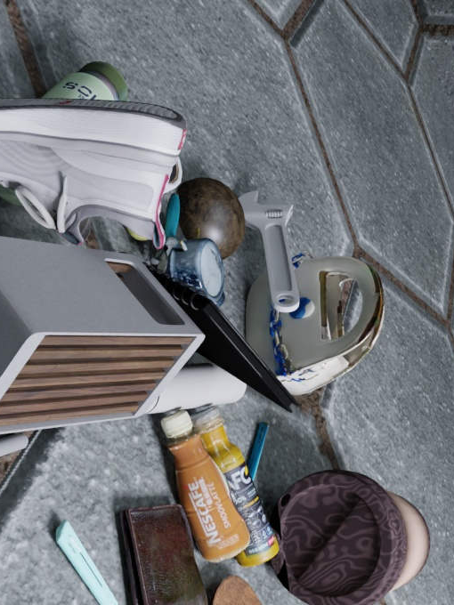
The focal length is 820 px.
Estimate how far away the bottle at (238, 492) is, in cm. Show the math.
Opposite edges: (211, 406), (261, 564)
Physical size: about 19.6 cm
Apparent size = sqrt((261 - 211)^2 + (564 - 406)^2) = 166 px
Depth = focal length * physical size / apparent size = 820 * 19.6 / 166 = 96.8 cm
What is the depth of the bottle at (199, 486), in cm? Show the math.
Opposite edges: (167, 414), (231, 558)
Physical size: about 17.5 cm
Apparent size = sqrt((231 - 167)^2 + (558 - 414)^2) = 158 px
Depth = focal length * physical size / apparent size = 820 * 17.5 / 158 = 90.8 cm
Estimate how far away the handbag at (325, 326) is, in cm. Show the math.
Opposite edges: (301, 254), (300, 395)
Physical size: about 19.3 cm
Apparent size = sqrt((301 - 300)^2 + (395 - 254)^2) = 141 px
Depth = focal length * physical size / apparent size = 820 * 19.3 / 141 = 112.2 cm
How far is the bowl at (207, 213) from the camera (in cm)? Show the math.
Opposite edges: (221, 182), (221, 258)
Physical size: about 10.6 cm
Apparent size = 258 - 182 = 76 px
Depth = focal length * physical size / apparent size = 820 * 10.6 / 76 = 114.4 cm
